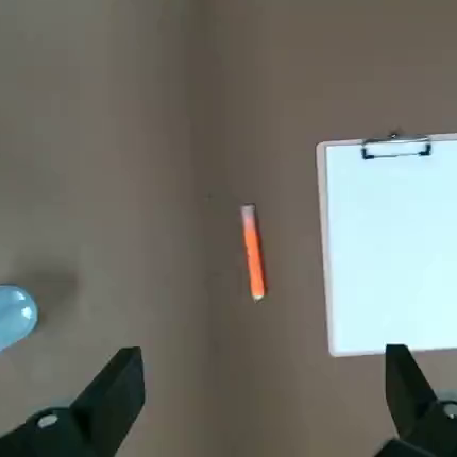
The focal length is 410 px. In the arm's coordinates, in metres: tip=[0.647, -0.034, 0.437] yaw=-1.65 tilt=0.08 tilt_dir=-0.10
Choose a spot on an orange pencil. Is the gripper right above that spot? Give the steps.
Orange pencil: at (254, 260)
Where the gripper would land: (285, 230)
Gap right in the image ~ -0.045 m
Gap up in the image ~ -0.044 m
Image right, in the arm's axes = (cos(yaw), sin(yaw)) = (cos(-1.65), sin(-1.65)) = (-0.079, -0.997)
Image up, in the arm's axes = (-sin(yaw), cos(yaw)) = (0.997, -0.079)
Move = gap right * image right + gap up * image up = -0.045 * (-0.079, -0.997) + (-0.044) * (0.997, -0.079) = (-0.040, 0.048) m
New position = tip + move = (0.647, -0.034) + (-0.040, 0.048) = (0.607, 0.014) m
Length of the move = sqrt((-0.040)**2 + 0.048**2) = 0.062 m
Lined up (within 0.02 m)? 0.062 >= 0.02, so no
